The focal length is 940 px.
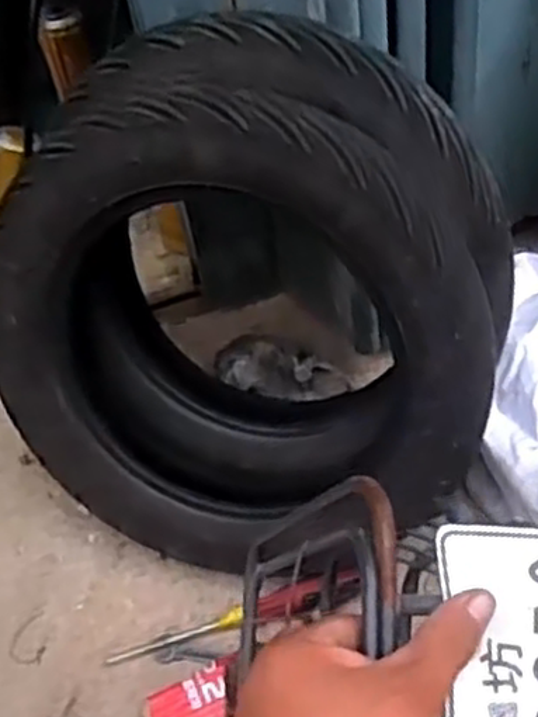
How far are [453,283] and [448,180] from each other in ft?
0.234

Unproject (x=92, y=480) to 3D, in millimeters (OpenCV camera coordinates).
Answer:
(-139, 99, 779)

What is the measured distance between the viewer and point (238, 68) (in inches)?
25.53

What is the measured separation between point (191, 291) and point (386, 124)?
1.324 feet

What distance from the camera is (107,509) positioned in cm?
78.7

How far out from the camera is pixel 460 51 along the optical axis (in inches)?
30.11

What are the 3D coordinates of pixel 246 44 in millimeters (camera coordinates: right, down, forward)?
(-12, -206, 653)

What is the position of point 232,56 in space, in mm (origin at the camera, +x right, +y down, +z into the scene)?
(-21, -196, 651)

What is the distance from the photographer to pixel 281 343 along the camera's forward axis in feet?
3.110

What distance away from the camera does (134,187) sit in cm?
65.5

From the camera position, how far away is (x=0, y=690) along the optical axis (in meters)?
0.761

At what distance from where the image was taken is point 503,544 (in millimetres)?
444

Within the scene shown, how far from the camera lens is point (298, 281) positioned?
3.130ft

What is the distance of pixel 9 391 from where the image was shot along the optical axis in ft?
2.500

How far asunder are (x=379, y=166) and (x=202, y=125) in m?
0.113

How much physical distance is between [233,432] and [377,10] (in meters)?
0.348

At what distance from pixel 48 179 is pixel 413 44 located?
28.8 cm
